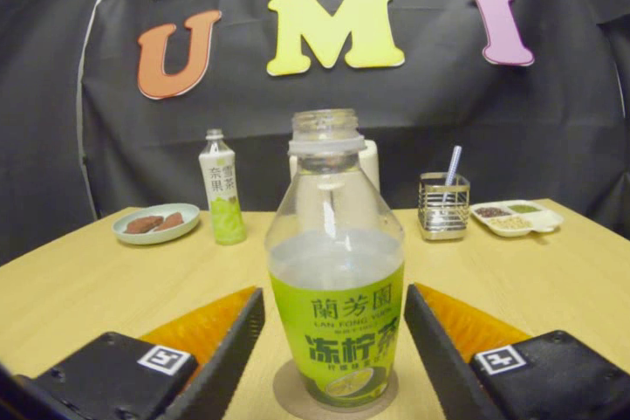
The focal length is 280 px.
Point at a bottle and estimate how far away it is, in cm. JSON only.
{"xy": [336, 234], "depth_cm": 11.0}
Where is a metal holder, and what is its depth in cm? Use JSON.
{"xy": [445, 199], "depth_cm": 39.6}
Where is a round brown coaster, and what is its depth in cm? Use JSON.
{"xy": [285, 385], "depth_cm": 14.9}
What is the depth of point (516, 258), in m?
0.31
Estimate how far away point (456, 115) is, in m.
0.58
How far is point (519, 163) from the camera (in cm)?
58.3
